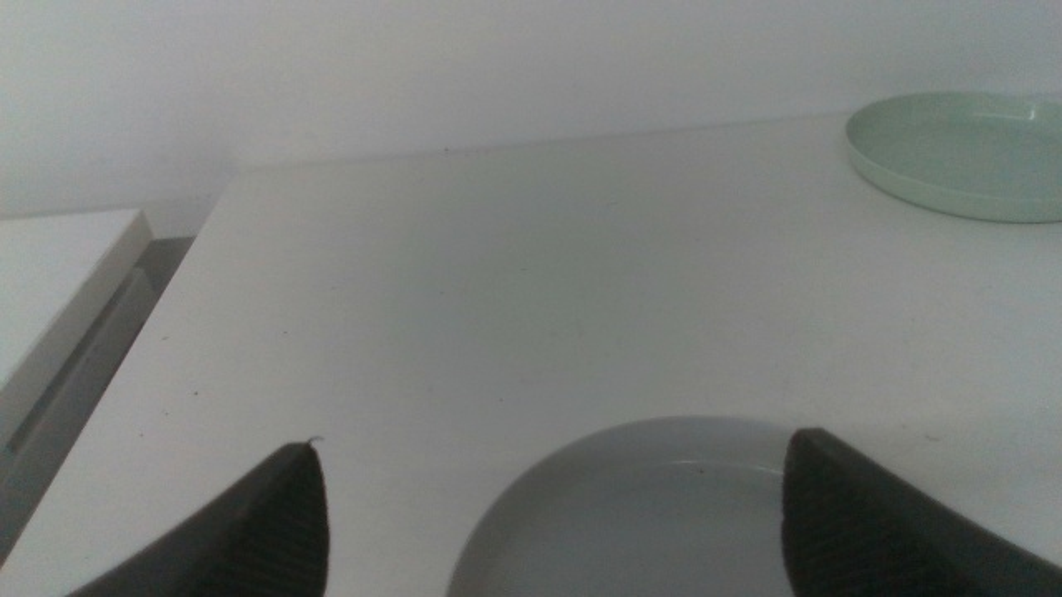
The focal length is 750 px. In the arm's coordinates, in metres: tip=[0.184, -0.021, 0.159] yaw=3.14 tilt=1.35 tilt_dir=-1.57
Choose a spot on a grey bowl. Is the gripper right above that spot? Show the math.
Grey bowl: at (639, 504)
Spot straight below the gripper: below the image
Offset right in the image ≈ 0.032 m
Offset up in the image ≈ 0.117 m
Image right, in the arm's axes = (cos(yaw), sin(yaw)) = (cos(3.14), sin(3.14)) = (-1.000, 0.002)
Image up, in the arm's axes = (-sin(yaw), cos(yaw)) = (-0.002, -1.000)
Move = offset right · image right + offset up · image up = 0.032 · (-1.000, 0.002) + 0.117 · (-0.002, -1.000) = (-0.032, -0.117) m
New position = tip + move = (0.184, -0.021) + (-0.032, -0.117) = (0.152, -0.138) m
Length of the move = √((-0.032)² + (-0.117)²) = 0.121 m
Lined up (within 0.02 m)? 0.121 ≥ 0.02, so no
